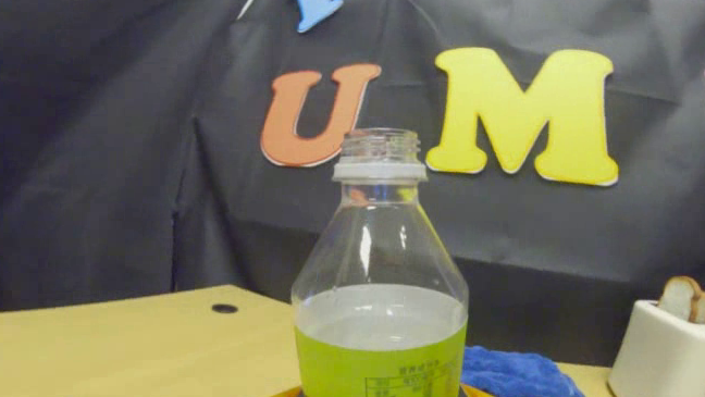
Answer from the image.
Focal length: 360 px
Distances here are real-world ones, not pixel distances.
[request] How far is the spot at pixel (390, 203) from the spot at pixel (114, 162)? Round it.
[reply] about 104 cm
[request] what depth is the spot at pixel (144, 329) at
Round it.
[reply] about 48 cm
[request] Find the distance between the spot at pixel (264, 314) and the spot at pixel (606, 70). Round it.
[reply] about 89 cm
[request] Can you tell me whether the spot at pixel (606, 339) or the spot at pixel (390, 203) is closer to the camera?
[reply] the spot at pixel (390, 203)
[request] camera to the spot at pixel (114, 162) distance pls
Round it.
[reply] about 85 cm
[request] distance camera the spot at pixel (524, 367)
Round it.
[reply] about 38 cm
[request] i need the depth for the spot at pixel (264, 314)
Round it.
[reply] about 66 cm
